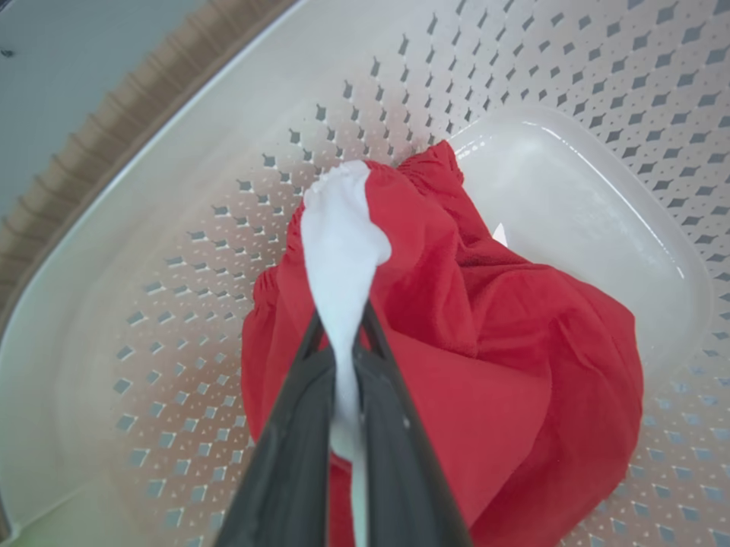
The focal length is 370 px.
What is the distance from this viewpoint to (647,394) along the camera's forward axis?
18.6cm

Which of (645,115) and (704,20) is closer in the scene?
(704,20)

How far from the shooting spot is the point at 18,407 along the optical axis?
3.79 inches

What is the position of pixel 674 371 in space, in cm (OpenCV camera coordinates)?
(15.4, 4.9, 18.4)

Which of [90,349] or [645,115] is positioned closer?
[90,349]

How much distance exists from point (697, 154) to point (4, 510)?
287mm

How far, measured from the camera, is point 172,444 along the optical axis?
144 mm

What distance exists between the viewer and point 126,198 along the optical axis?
10.5cm

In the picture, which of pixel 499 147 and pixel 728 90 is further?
pixel 499 147

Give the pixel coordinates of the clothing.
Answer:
(462,343)

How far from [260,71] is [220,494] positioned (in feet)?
0.531

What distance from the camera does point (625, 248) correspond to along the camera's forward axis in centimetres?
21.8

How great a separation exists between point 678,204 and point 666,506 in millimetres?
141

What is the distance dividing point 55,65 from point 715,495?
1.359 ft

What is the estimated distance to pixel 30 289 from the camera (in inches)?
3.75

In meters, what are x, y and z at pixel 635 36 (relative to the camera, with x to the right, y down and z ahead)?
(0.112, -0.099, 0.157)

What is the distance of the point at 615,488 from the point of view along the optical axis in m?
0.160

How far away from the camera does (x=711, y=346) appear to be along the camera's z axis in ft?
0.584
